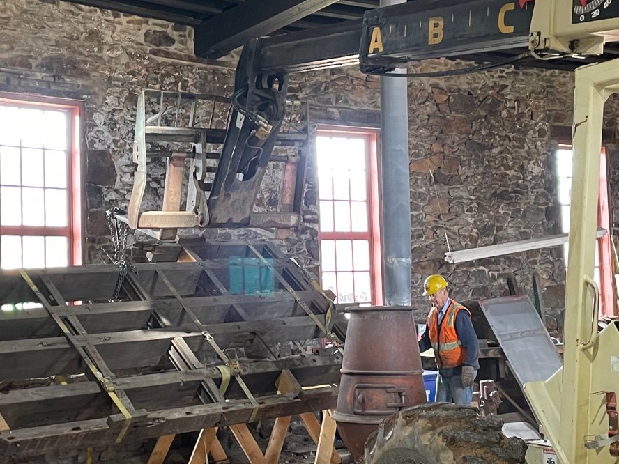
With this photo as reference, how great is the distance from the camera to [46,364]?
7.14 m

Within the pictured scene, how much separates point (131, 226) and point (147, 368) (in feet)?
6.70

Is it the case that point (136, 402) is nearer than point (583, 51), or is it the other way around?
point (583, 51)

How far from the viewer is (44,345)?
7.09 metres

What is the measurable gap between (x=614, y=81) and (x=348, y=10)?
26.2ft

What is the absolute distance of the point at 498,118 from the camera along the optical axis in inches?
504

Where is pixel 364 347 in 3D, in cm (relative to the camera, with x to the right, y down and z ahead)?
(35, 73, 642)

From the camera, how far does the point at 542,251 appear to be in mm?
13079

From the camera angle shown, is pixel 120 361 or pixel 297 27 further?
pixel 297 27

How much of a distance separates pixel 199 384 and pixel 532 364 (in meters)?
3.81

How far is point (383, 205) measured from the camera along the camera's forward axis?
7.56 m

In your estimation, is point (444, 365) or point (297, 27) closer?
point (444, 365)

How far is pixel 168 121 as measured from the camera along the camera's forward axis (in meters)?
10.3

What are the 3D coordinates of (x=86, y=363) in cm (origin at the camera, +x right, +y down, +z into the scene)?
(-157, 92, 709)

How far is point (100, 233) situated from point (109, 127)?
3.54 ft

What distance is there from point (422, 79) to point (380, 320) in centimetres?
642

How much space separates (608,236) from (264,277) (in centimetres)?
581

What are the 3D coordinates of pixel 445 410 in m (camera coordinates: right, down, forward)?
(0.55, 0.72, 4.08)

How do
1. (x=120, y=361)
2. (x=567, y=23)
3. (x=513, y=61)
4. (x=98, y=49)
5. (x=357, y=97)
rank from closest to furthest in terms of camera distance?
(x=567, y=23) < (x=513, y=61) < (x=120, y=361) < (x=98, y=49) < (x=357, y=97)

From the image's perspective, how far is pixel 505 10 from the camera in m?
5.43

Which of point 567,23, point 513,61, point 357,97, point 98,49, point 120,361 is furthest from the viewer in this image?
point 357,97

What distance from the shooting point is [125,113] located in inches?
397

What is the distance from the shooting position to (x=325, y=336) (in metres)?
8.47
